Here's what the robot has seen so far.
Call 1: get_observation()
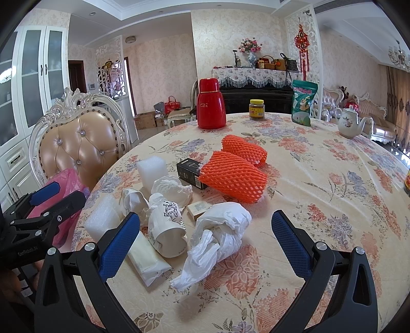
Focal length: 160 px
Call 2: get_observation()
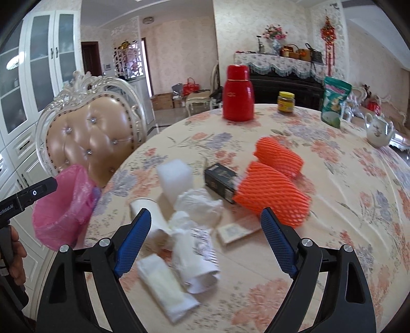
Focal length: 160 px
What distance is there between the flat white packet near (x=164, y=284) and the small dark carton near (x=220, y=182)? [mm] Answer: 197 millimetres
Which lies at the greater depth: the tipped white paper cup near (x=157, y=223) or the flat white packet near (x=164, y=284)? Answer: the tipped white paper cup
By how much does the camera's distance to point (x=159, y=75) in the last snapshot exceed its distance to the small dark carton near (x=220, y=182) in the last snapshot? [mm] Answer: 3211 millimetres
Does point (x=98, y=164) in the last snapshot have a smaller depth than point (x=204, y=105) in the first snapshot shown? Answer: yes
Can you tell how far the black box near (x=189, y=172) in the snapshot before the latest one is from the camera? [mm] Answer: 346 millimetres
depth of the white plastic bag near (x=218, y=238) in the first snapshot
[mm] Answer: 177 millimetres
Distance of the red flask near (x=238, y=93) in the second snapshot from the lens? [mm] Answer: 561 millimetres
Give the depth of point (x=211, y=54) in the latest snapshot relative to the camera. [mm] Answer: 3081 millimetres
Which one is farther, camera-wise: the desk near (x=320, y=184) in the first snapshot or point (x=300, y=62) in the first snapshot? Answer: point (x=300, y=62) in the first snapshot
